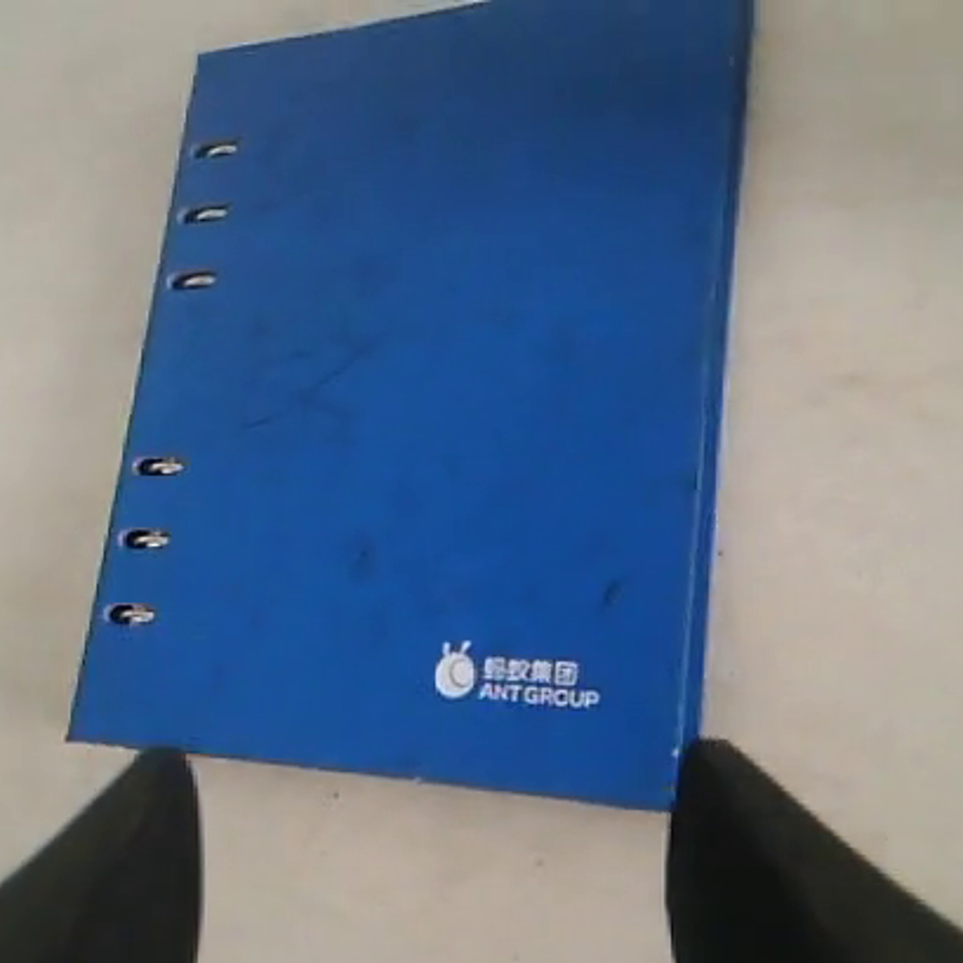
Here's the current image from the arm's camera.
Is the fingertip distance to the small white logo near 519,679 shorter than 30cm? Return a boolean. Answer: True
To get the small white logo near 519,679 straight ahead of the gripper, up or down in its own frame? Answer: Down
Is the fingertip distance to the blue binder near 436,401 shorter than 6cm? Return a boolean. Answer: False
